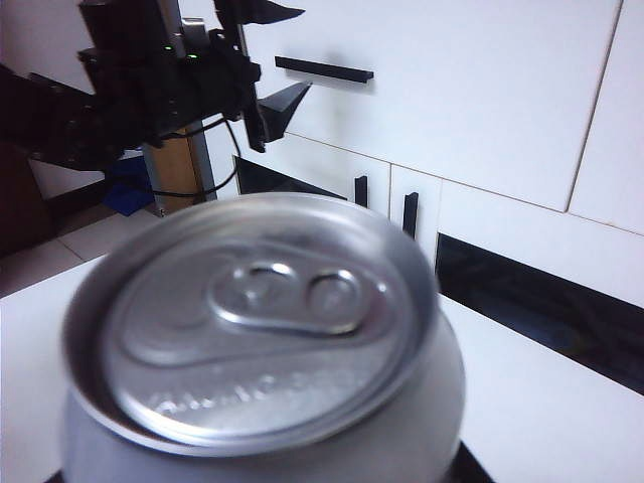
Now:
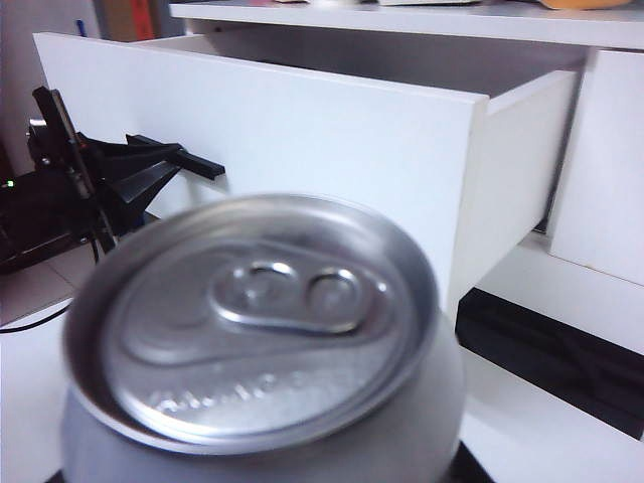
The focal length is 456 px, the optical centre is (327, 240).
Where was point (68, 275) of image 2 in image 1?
[82, 251]
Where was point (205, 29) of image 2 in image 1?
out of view
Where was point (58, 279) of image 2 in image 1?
[72, 255]
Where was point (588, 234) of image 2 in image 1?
[612, 190]
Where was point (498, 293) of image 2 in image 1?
[514, 256]
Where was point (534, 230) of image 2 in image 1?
hidden
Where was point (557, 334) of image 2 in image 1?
[577, 298]
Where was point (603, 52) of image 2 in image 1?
out of view
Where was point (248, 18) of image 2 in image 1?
out of view
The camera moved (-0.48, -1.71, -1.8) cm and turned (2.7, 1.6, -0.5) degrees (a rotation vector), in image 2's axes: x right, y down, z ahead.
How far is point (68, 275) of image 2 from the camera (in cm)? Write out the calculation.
Match in image 1: (82, 251)
Lens distortion: small
With the camera's turn undone = (82, 251) rotated by (-2.7, -1.6, 0.5) degrees = (65, 271)
Shift in y = 271 − 275 = -4 px, too small to triangulate
Depth by eye ≈ 202.0 cm
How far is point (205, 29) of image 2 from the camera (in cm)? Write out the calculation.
Match in image 1: out of view, so can't triangulate
Depth by eye ≈ 70.7 cm
